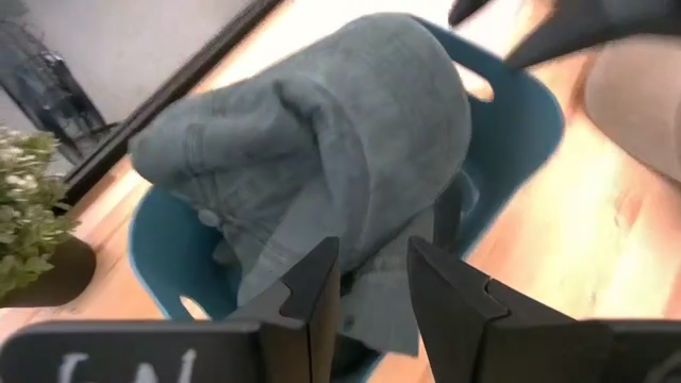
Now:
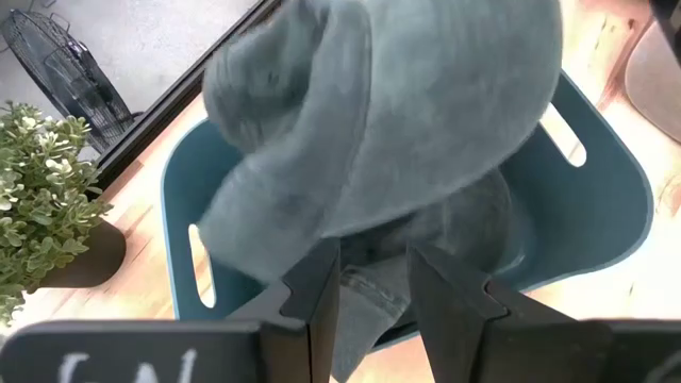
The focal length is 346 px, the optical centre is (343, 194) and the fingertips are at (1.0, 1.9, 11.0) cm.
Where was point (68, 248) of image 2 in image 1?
[31, 266]
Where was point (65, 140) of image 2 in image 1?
[31, 156]
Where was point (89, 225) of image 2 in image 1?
[55, 241]
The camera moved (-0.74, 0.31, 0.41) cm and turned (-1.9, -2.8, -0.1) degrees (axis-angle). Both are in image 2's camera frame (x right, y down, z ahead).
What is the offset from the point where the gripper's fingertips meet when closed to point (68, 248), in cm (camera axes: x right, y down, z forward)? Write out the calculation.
In image 1: (31, 266)
Lens distortion: small
With the camera's turn undone = (31, 266) rotated by (1.9, 2.8, 0.1) degrees = (62, 251)
Shift in x = 62 - 68 = -6 px, too small to triangulate
Depth ≈ 23.3 cm
Right of the camera ≈ -18.8 cm
Down from the camera ≈ 3.7 cm
Offset = (right, down, depth) - fingertips = (-18.8, 3.7, 23.3) - (1.0, 1.9, 11.0) = (-19.8, 1.8, 12.3) cm
Would the fingertips close on that exact spot? no
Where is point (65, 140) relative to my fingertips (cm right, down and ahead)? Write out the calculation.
In image 1: (31, 156)
Lens distortion: small
With the camera's turn undone = (31, 156) rotated by (1.9, 2.8, 0.1) degrees = (59, 146)
Shift in x = 59 - 65 = -6 px, too small to triangulate
Depth ≈ 23.1 cm
Right of the camera ≈ -18.8 cm
Down from the camera ≈ -3.6 cm
Offset = (right, down, depth) - fingertips = (-18.8, -3.6, 23.1) - (1.0, 1.9, 11.0) = (-19.8, -5.5, 12.1) cm
Would the fingertips close on that exact spot? no
